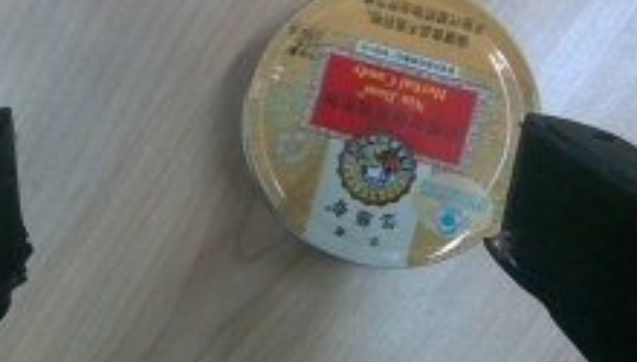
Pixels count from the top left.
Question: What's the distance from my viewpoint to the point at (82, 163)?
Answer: 17.1 cm

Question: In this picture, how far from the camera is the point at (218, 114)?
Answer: 17.4 cm

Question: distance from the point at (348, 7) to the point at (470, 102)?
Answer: 3.7 cm

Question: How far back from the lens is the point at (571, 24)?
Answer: 18.3 cm

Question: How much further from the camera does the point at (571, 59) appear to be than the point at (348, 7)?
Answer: 2.9 cm

